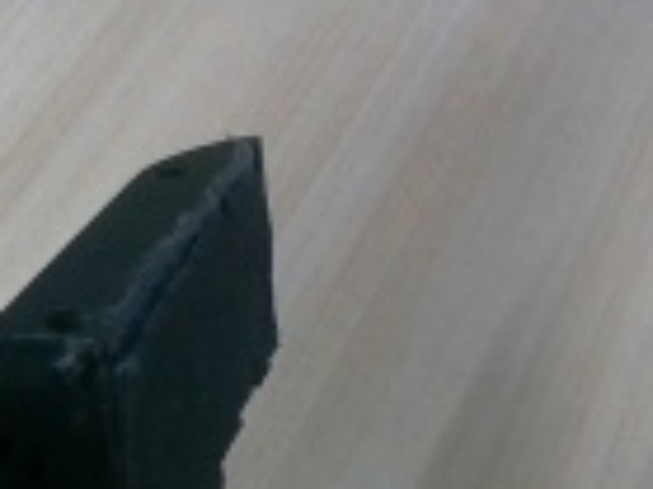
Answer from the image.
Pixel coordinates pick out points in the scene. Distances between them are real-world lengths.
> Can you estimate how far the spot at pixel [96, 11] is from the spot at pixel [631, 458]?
116 millimeters
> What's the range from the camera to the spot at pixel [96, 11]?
182 millimeters
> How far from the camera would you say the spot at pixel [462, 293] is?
146 millimeters
